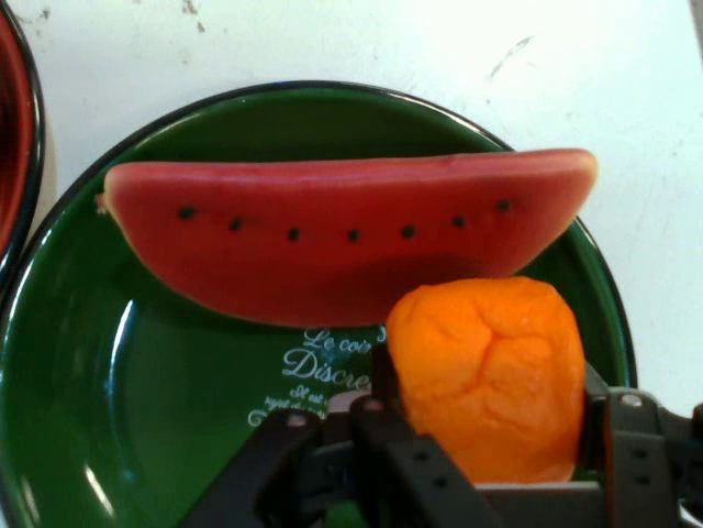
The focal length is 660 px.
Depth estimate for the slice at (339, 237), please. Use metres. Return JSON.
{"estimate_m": 0.213}

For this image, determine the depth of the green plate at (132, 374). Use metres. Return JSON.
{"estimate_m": 0.255}

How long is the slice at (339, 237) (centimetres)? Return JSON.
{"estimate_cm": 14.1}

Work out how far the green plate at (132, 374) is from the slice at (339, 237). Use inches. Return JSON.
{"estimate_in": 4.1}

